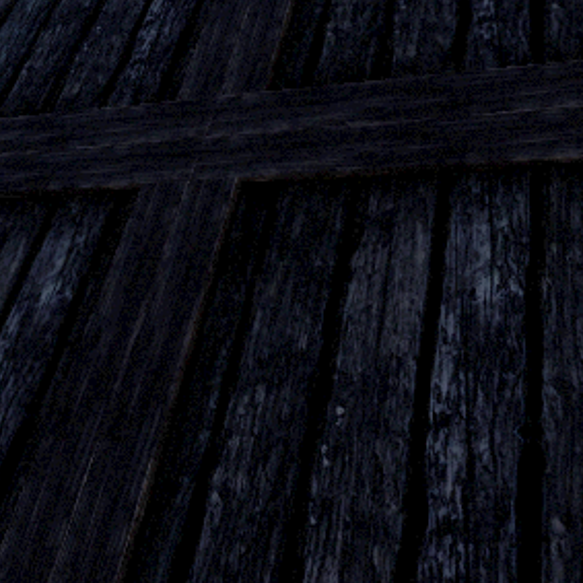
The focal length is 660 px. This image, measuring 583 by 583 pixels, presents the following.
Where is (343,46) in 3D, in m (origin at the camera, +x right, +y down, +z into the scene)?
(0.16, -0.75, 1.94)

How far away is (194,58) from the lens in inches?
83.7

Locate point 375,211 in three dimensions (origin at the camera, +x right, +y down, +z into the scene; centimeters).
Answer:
(22, -20, 162)

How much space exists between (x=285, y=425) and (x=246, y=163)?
73 centimetres

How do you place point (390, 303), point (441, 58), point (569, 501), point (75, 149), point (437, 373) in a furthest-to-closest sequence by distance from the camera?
point (75, 149), point (441, 58), point (390, 303), point (437, 373), point (569, 501)

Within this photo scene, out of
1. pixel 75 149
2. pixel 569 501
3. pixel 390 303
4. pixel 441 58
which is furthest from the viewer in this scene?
pixel 75 149

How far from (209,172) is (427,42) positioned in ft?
2.38

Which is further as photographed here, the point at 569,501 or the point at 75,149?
the point at 75,149

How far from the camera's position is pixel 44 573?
1.53 metres

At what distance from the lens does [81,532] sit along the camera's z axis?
1532 mm

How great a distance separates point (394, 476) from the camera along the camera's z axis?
1327mm

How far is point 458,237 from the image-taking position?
58.6 inches

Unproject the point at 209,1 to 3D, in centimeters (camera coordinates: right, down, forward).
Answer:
(-28, -103, 230)

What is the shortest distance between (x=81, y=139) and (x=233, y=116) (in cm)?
52

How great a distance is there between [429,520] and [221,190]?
99cm

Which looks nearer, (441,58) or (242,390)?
(242,390)

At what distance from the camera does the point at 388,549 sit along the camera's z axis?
128 cm

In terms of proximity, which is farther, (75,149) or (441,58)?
(75,149)

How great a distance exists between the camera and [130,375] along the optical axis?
1.66 meters

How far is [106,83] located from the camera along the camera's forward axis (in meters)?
2.31

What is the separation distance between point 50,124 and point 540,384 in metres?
1.74

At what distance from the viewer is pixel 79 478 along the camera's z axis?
1593mm

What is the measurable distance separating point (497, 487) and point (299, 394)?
47 cm
